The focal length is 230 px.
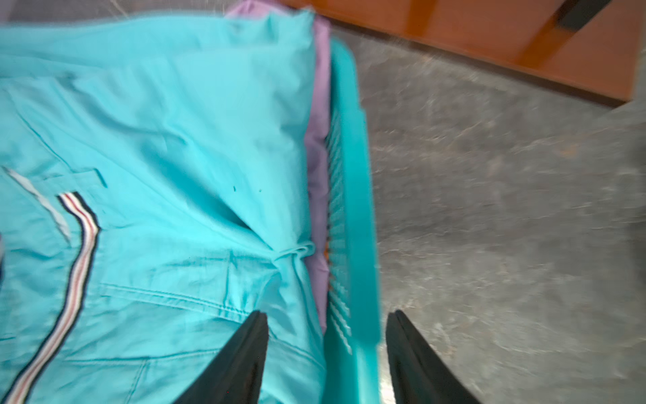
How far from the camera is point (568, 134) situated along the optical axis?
24.6 cm

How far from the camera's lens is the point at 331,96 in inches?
6.44

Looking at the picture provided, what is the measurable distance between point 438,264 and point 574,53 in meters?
0.26

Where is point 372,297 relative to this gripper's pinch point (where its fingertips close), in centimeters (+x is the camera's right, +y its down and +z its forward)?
(2.5, 0.3, 3.9)

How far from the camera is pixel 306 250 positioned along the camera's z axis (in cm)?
16.3

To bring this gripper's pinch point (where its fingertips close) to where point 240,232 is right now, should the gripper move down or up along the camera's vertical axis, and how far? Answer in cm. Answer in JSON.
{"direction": "up", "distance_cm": 2.8}

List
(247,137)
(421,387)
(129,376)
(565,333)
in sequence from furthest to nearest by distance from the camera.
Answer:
(565,333) → (129,376) → (247,137) → (421,387)

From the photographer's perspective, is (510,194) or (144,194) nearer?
(144,194)

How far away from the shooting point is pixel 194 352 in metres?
0.16

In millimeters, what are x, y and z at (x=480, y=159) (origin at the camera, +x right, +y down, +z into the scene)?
(174, -41, 248)

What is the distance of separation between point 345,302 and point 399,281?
113 millimetres

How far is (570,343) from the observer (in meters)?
0.21

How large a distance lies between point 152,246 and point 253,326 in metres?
0.15

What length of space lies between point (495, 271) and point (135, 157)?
0.32 metres

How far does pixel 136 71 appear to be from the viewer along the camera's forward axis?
0.14 m

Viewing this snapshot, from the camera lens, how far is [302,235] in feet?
0.53

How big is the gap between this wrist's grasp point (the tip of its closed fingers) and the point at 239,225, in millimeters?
106

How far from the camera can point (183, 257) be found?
17.9cm

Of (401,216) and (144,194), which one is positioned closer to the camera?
(144,194)

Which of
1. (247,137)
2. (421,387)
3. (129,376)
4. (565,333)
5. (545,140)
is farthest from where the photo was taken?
(545,140)

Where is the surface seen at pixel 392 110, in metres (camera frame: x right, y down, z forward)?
(0.083, -0.098, 0.266)

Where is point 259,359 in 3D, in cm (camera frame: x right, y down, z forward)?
(-2.3, 5.6, 8.5)

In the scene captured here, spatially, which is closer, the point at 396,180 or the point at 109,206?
the point at 109,206

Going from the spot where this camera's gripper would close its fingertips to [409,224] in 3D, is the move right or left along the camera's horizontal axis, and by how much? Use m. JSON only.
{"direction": "right", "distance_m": 0.088}

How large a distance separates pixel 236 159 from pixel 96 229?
14.2 centimetres

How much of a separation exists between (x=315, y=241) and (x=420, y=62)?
24.3 cm

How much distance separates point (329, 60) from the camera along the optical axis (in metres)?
0.15
